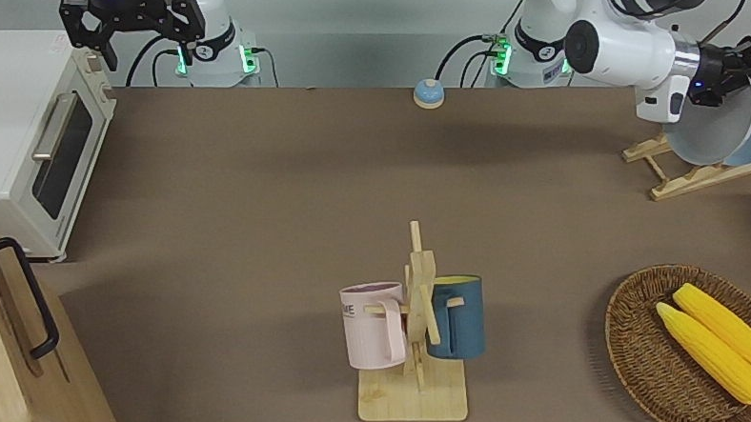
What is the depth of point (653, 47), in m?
0.798
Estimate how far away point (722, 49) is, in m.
0.865
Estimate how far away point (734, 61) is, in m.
0.873
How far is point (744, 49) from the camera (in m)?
0.862
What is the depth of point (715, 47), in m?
0.860
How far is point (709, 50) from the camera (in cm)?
85.0
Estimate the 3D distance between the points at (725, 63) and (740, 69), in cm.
4.5
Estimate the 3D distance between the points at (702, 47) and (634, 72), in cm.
13.7
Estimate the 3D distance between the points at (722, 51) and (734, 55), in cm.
1.9
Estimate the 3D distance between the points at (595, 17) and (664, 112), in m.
0.183
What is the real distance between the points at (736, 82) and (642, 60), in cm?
23.7
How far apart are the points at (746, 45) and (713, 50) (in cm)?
5.3
